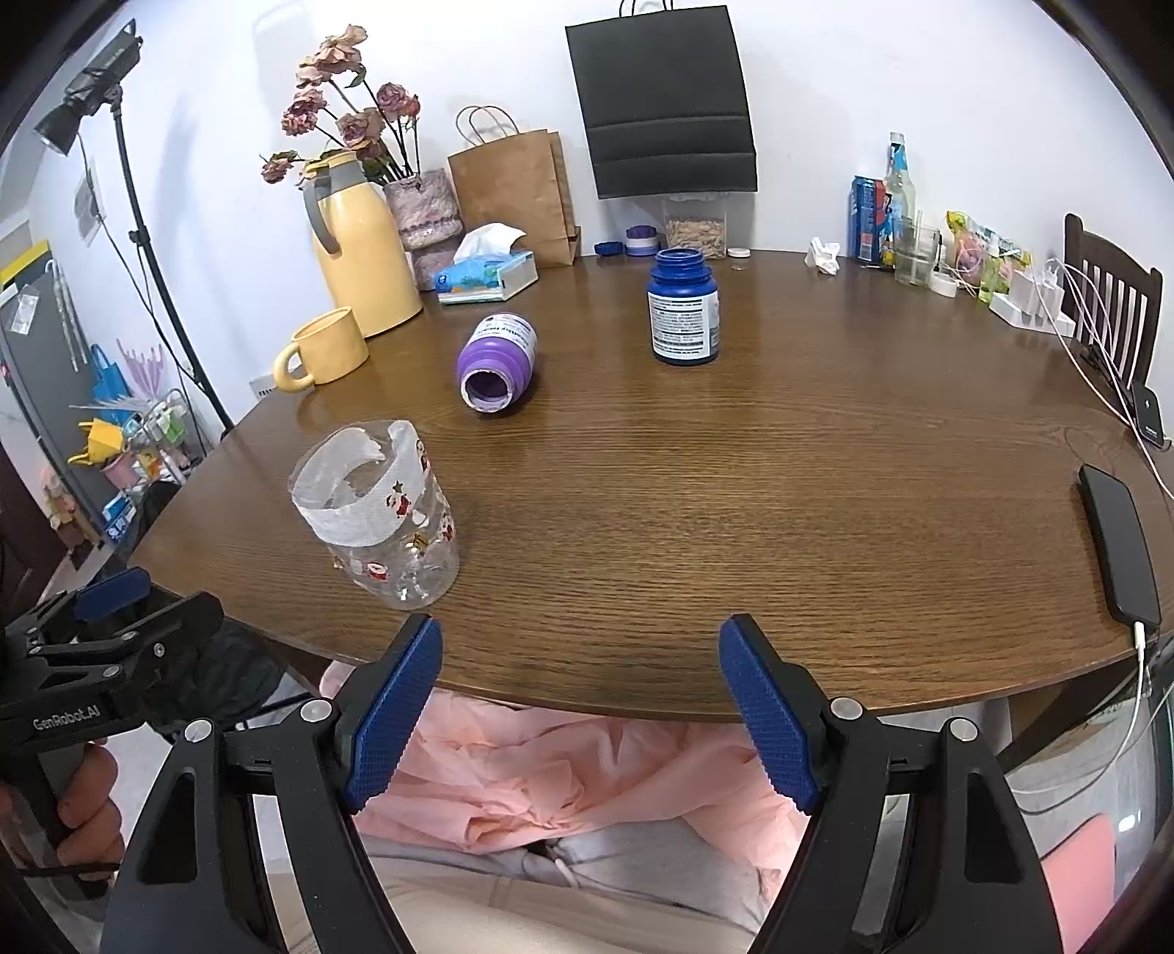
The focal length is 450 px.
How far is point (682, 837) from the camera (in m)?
0.207
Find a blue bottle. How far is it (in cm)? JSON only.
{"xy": [682, 289], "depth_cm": 34.1}
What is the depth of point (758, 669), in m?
0.085
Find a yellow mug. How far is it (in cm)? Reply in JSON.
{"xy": [332, 346], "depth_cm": 49.9}
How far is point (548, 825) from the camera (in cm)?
23.9
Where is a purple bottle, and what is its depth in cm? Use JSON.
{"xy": [495, 365], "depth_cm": 33.4}
